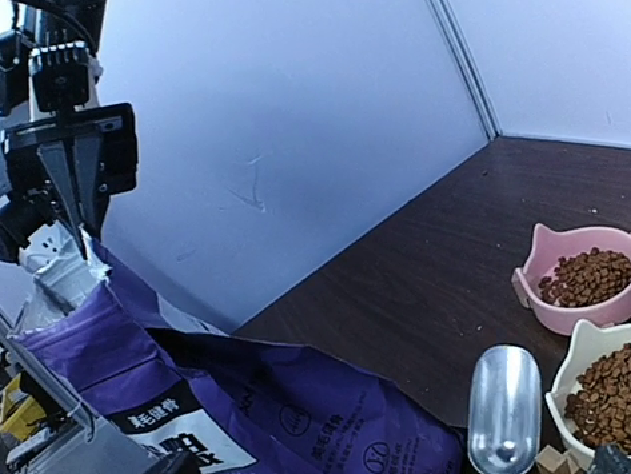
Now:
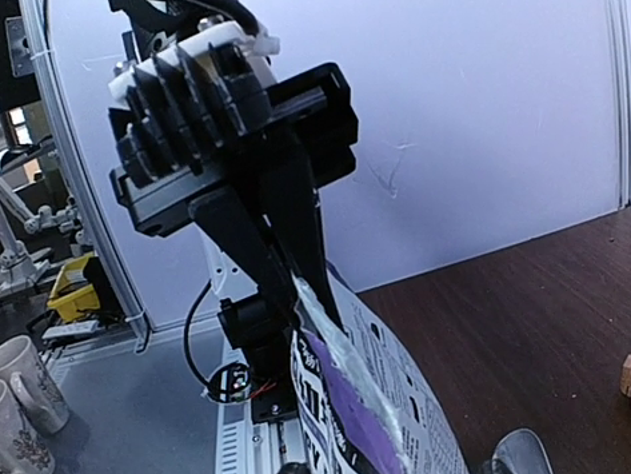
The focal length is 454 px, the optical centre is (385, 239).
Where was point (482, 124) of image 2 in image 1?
[321, 113]
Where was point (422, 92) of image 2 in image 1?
[253, 104]
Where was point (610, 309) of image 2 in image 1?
[495, 235]
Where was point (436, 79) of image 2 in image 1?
[262, 87]
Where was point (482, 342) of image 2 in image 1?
[380, 312]
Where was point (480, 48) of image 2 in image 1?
[295, 44]
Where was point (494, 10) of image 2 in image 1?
[296, 3]
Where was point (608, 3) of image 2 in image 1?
out of view
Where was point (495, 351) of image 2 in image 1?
[394, 316]
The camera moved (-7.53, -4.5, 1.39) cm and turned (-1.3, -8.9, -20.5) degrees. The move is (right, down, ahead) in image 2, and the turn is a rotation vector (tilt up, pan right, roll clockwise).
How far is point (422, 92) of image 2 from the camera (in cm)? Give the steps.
In image 1: (253, 104)
Lens distortion: too large to triangulate
Estimated depth ~ 71.4 cm
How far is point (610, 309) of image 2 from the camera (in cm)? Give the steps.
In image 1: (495, 235)
Lens distortion: too large to triangulate
Estimated depth ~ 58.5 cm
